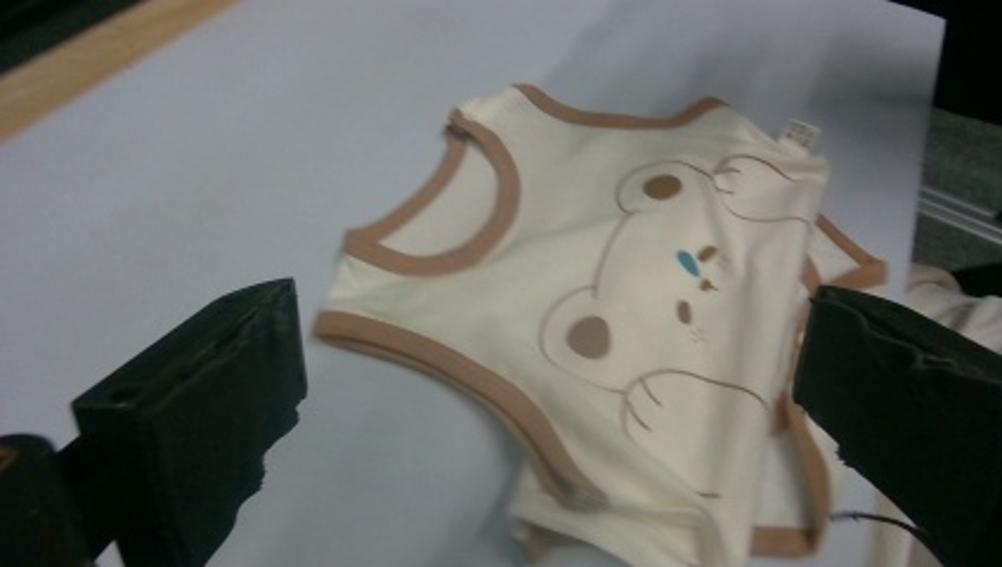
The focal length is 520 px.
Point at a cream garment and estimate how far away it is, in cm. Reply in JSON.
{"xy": [575, 277], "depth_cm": 26.8}
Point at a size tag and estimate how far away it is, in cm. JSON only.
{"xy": [802, 135], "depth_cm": 33.8}
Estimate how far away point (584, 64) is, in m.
0.371
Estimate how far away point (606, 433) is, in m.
0.220
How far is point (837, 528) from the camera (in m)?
0.208
